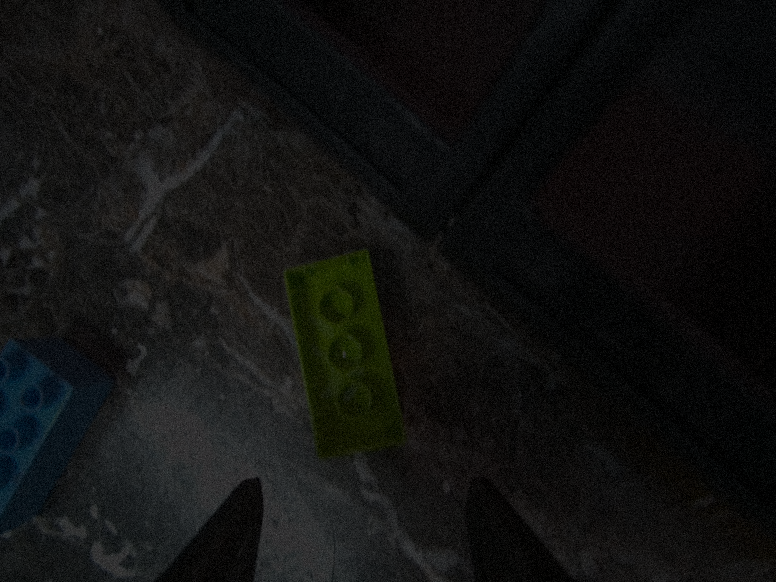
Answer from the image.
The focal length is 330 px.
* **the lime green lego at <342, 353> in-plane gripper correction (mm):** left: 6, up: 19
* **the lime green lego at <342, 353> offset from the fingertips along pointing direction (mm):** 39
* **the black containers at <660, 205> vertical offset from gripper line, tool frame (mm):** up: 64
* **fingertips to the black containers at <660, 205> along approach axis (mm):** 58
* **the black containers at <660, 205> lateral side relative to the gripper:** right
